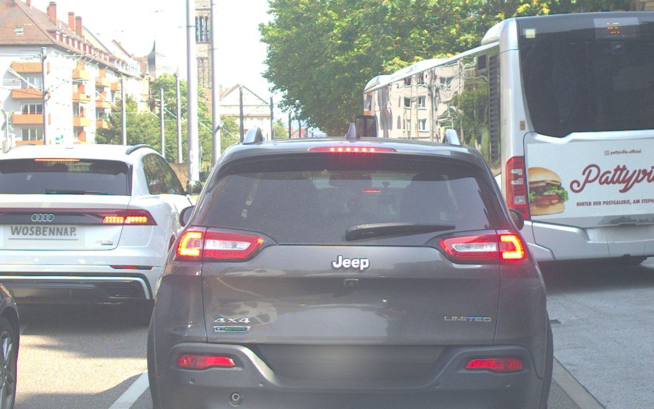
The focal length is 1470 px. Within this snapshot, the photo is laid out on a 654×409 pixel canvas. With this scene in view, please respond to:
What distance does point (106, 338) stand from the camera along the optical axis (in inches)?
492

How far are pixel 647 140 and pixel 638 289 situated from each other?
1.72m

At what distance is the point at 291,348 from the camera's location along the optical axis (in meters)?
6.11

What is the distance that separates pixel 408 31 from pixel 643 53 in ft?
182

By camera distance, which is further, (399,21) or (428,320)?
(399,21)

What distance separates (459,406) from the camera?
6.09 metres

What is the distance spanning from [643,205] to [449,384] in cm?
988

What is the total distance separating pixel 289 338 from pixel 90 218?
6736mm

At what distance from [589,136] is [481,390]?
31.9ft

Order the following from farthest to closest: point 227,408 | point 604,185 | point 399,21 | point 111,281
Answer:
point 399,21 > point 604,185 > point 111,281 > point 227,408

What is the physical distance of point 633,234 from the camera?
1557cm

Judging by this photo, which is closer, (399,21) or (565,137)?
(565,137)

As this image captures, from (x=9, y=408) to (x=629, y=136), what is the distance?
8989 mm

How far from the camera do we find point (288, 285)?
6124 millimetres

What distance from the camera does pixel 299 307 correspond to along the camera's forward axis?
6154 mm

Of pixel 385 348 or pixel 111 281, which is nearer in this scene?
pixel 385 348

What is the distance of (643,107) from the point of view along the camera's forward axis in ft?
50.9

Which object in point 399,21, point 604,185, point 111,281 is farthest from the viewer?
point 399,21

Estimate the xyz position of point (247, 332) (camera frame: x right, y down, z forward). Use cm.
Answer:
(-33, 53, 617)

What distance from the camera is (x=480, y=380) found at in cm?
612

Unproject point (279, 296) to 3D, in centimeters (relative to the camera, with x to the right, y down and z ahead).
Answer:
(-20, 38, 617)

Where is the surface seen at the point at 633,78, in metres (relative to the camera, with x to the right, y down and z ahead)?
(3.24, -1.33, 15.50)

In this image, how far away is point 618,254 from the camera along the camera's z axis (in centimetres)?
1551
